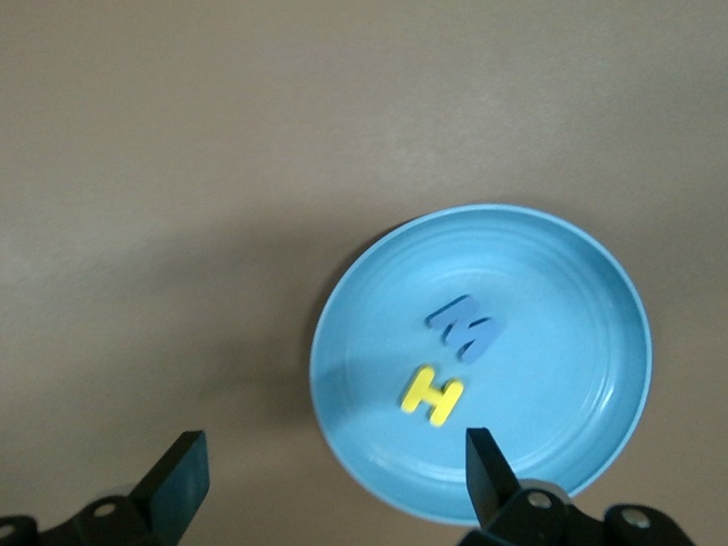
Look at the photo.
Checking: how far is the point at (415, 367) from my camera right now? Answer in a sentence. -> The camera is 27.6 cm from the point at (415, 367).
Checking: how far is the point at (477, 452) from my camera right now? Answer in a sentence. -> The camera is 13.2 cm from the point at (477, 452).
Checking: how far is the blue plate at (590, 341) from my camera right now? Answer in a sentence. -> The camera is 26.9 cm from the blue plate at (590, 341).
Checking: how far is the point at (237, 338) from my camera right now? Answer in a sentence. -> The camera is 27.8 cm from the point at (237, 338).
Checking: how far is the point at (471, 38) from my camera right now? Answer in a sentence. -> The camera is 24.6 cm from the point at (471, 38).
Checking: how far is the point at (34, 29) from my camera right now? Answer in a sentence. -> The camera is 24.7 cm from the point at (34, 29).
What's the spatial distance between the point at (477, 452) and the blue plate at (590, 341)? Tell me briefly. -> Approximately 17.3 cm.
Given the point at (296, 75) and the point at (698, 493), return the one farther from the camera. Answer in a sentence. -> The point at (698, 493) is the farther one.
